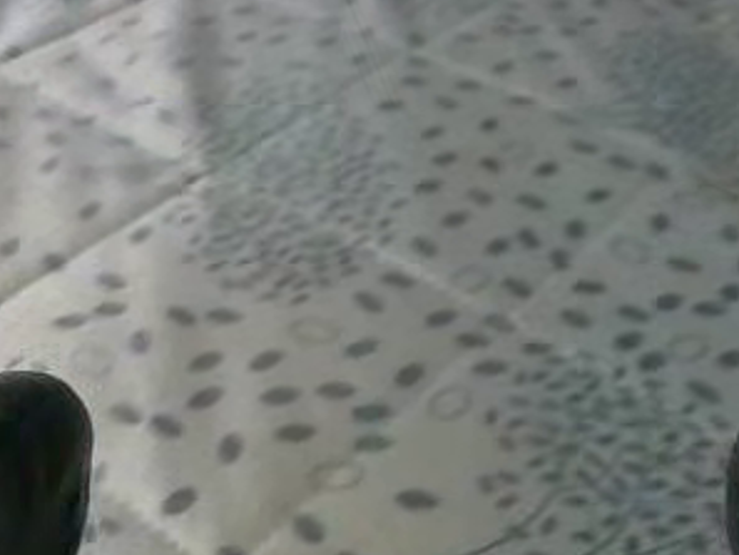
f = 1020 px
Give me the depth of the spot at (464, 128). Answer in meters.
approx. 0.328 meters
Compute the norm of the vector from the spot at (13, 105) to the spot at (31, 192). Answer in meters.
approx. 0.050 meters
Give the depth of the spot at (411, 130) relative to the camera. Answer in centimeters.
approx. 32.6 centimeters
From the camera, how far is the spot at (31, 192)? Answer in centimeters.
approx. 29.5 centimeters
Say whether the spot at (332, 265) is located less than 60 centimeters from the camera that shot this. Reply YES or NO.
YES
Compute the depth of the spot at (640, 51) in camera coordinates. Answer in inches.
approx. 14.7 inches
